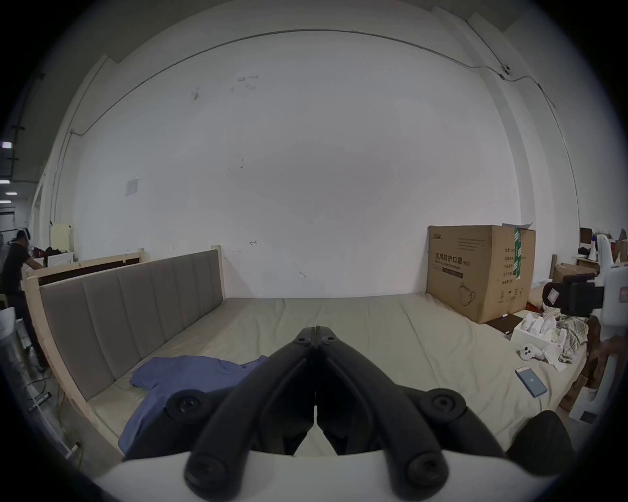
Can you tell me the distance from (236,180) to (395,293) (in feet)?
4.587

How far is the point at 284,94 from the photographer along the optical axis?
3.636 feet

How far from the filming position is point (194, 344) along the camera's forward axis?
607 millimetres

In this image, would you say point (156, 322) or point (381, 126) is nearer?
point (156, 322)

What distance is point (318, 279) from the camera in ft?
4.072

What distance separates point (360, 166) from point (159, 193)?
165.8 cm

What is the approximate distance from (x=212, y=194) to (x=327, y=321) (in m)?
1.152

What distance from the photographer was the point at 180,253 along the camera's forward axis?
1.234 m

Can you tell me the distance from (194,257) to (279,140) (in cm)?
95.2

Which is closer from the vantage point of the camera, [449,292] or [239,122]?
[449,292]

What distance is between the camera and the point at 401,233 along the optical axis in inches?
47.61

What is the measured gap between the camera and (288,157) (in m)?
1.164

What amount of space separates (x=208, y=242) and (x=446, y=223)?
5.892 feet

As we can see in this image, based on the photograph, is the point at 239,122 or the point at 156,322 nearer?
the point at 156,322

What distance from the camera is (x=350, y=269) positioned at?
1233mm

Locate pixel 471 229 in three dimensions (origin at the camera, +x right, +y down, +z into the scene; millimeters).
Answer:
(835, -116, 757)

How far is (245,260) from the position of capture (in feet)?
4.050

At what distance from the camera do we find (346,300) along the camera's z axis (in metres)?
1.167

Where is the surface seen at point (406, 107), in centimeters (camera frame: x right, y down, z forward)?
(75.4, -118.3, 109.7)

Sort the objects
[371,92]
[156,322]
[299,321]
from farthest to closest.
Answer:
[371,92] > [299,321] > [156,322]

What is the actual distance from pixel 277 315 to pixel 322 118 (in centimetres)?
135.5

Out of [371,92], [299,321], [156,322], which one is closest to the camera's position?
[156,322]

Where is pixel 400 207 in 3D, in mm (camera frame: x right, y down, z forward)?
(603, -313, 1190)
